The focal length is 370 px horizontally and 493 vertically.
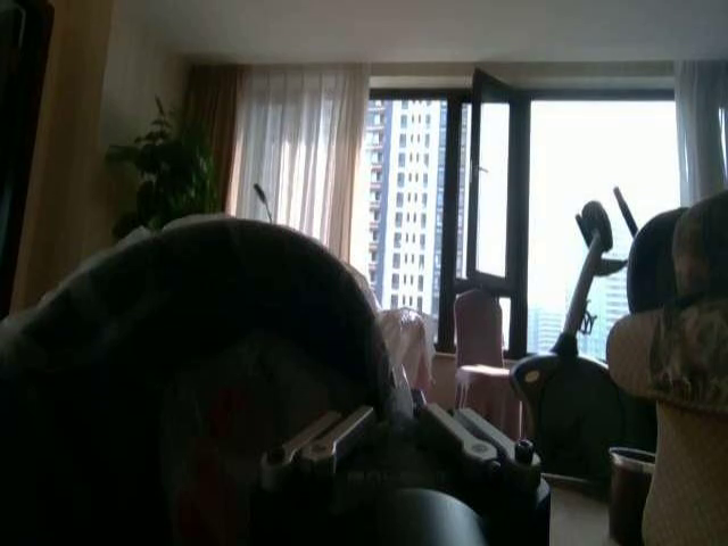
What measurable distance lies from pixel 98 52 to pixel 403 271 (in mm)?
2636

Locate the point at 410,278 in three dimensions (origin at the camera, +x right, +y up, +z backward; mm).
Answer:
(397, 14, -3352)

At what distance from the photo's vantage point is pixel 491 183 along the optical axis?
3.31m

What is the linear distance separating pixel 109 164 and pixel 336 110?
1839mm

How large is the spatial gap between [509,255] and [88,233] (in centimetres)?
326.9

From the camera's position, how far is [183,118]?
138.80 inches

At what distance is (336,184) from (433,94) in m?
1.13

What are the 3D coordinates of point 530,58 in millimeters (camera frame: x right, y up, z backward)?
(1415, 1429, -3159)

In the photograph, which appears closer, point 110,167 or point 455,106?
point 110,167

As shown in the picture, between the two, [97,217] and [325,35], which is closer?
[97,217]

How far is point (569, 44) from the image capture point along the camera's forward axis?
297.5 centimetres

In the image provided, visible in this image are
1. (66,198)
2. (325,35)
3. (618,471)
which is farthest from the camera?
(325,35)

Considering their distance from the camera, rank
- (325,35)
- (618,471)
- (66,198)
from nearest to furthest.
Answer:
(618,471), (66,198), (325,35)

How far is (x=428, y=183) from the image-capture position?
11.222ft

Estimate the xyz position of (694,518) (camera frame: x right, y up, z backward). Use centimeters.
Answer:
(91.6, -49.8, -102.6)

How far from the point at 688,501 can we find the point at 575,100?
9.946ft

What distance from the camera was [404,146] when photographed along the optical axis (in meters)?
3.48

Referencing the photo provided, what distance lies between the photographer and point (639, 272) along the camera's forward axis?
127.0 cm

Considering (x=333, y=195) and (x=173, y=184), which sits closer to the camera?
(x=173, y=184)

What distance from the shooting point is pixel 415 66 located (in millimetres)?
3366

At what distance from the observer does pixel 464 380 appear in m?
2.66

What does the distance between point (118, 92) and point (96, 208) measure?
0.69 m

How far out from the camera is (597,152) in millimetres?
3291
